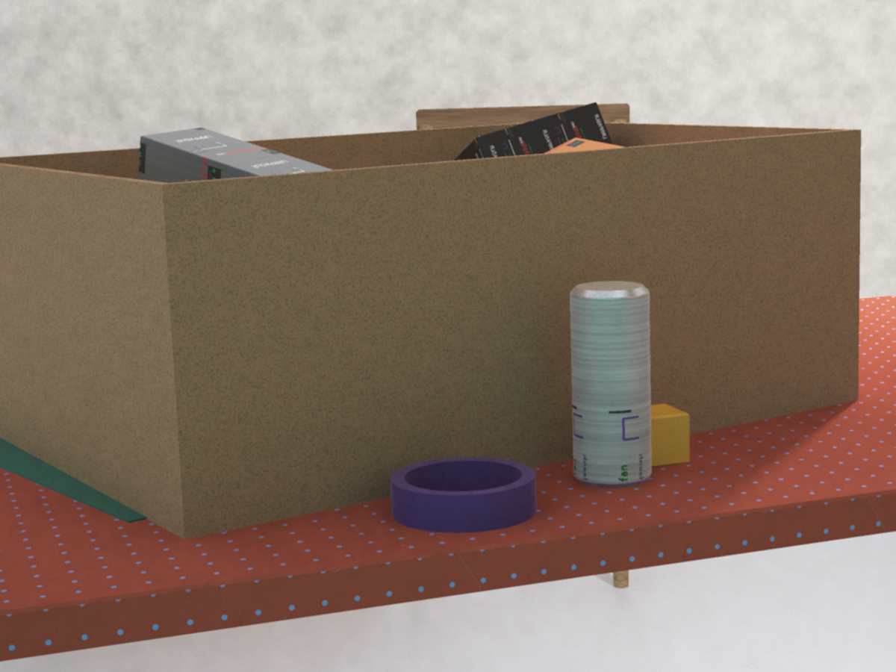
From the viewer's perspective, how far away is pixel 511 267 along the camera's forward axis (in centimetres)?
112.1

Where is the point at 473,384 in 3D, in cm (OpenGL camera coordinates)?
(1.7, -3.3, -111.5)

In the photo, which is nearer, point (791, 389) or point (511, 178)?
point (511, 178)

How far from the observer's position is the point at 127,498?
1.082m

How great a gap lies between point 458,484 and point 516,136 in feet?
1.526

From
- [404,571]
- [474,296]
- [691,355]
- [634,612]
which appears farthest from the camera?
[634,612]

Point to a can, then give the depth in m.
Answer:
[611, 384], 1.075 m

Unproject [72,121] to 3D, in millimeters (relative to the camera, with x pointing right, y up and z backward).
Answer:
(-916, 524, -3972)

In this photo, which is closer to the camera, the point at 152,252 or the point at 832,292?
the point at 152,252

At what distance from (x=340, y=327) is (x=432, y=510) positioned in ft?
0.447

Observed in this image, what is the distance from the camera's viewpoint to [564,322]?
45.38 inches

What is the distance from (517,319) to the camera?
1130mm

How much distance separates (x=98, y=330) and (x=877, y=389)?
0.660 meters

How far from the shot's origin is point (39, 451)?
1219mm

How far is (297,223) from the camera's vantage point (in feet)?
3.361

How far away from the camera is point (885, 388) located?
1.371 meters

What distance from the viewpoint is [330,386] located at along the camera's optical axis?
3.454 feet

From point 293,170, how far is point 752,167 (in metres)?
0.349
